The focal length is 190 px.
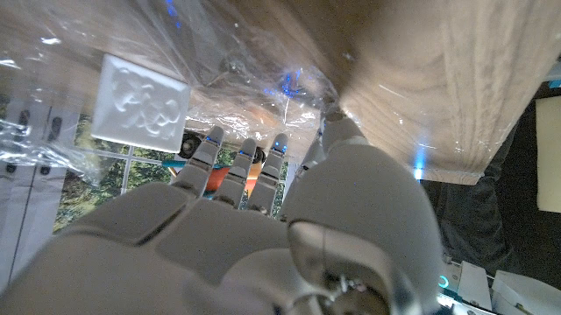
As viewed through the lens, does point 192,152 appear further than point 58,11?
Yes

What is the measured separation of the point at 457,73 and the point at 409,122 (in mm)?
72

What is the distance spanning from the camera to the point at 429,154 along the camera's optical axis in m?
0.247

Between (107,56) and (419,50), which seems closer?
(419,50)

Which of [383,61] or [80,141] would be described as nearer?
[383,61]

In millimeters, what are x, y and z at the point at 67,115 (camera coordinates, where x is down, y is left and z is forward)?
(-108, 523, 469)

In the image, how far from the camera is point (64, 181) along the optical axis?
471 mm

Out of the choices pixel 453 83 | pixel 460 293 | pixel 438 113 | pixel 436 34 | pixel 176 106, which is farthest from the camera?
pixel 460 293

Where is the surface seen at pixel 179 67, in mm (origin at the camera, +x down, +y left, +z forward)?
(-59, 69, 128)

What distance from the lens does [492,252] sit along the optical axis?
781mm

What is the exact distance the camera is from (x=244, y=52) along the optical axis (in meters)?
0.097

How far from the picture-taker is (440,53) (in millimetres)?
78

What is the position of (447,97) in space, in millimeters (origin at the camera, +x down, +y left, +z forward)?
(-35, -91, 109)

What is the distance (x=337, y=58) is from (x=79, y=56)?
185 millimetres

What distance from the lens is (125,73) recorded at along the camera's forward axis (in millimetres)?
136

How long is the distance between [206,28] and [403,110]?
0.128 meters

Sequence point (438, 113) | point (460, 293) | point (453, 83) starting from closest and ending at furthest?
point (453, 83)
point (438, 113)
point (460, 293)

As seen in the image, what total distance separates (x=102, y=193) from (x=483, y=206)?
1.346 metres

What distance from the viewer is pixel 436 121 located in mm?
143

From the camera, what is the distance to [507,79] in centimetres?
8.5

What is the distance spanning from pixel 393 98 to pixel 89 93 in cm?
34.7

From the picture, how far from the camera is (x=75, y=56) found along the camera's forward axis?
0.144m
